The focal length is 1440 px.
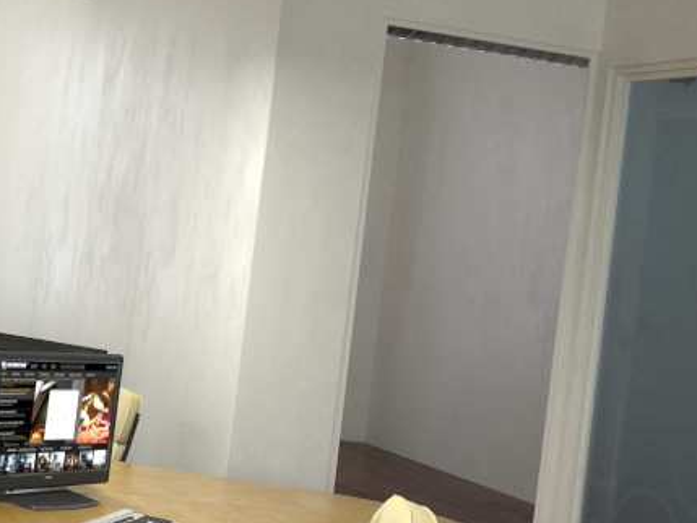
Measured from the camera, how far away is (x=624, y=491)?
25.7ft

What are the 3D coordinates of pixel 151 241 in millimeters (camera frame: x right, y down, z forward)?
(-1103, -108, 8530)

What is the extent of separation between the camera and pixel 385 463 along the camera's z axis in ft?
46.7

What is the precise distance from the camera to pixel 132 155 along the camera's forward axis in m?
8.98

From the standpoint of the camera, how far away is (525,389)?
1346cm

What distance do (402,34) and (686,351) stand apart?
13.6 ft

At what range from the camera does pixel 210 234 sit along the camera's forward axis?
25.6 feet

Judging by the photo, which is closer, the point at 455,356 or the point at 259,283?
the point at 259,283

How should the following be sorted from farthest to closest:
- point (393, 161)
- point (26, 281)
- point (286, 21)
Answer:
1. point (393, 161)
2. point (26, 281)
3. point (286, 21)

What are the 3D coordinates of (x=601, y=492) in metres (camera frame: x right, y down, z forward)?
(1.18, 1.13, 7.97)

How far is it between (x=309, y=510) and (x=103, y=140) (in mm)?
3971

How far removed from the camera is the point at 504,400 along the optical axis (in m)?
13.7

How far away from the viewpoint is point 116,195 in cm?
916

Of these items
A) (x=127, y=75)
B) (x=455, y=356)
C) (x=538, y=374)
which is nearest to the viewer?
(x=127, y=75)

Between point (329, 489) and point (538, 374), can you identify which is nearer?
point (329, 489)

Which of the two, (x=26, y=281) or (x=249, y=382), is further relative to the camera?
(x=26, y=281)

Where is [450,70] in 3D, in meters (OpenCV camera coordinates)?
(0.96, -1.87, 14.99)

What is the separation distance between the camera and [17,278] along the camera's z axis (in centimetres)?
1091

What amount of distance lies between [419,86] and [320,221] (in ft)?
26.7

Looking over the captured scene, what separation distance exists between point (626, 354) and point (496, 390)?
5.93 m

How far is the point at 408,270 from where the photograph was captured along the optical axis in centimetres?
1526

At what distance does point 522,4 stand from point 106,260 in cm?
295

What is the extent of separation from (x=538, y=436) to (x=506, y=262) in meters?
1.59
